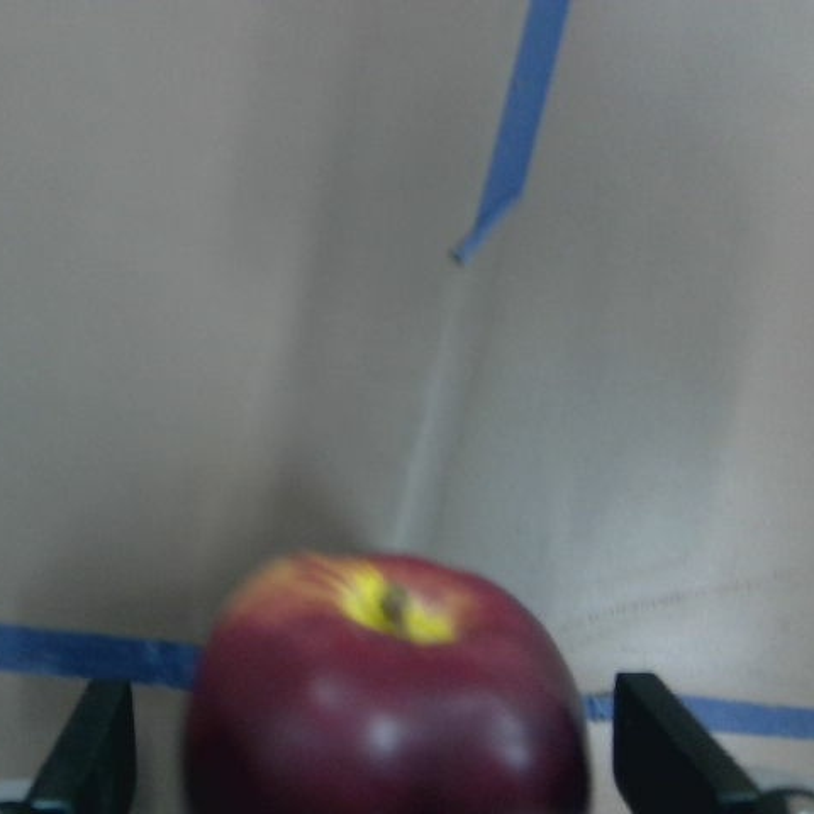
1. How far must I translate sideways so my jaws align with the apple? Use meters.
0.001 right
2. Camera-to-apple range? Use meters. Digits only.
0.145
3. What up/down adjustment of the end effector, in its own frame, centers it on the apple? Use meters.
0.009 up
